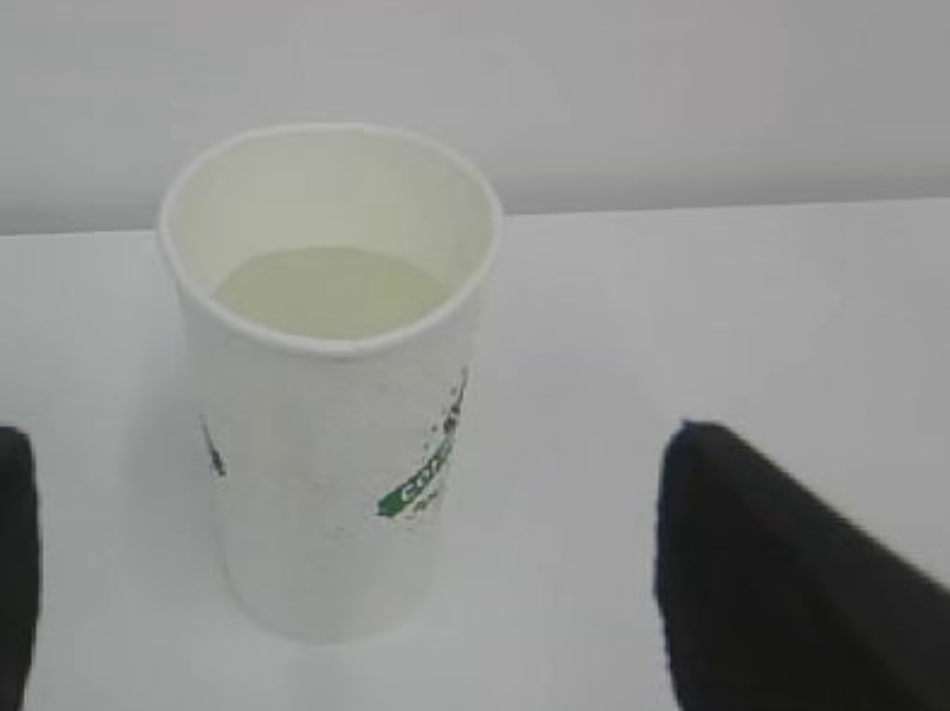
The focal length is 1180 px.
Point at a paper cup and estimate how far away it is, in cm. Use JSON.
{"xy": [329, 432], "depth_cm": 25.0}
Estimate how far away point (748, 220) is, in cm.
48.0
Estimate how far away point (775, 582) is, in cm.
9.2
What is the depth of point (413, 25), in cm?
45.1
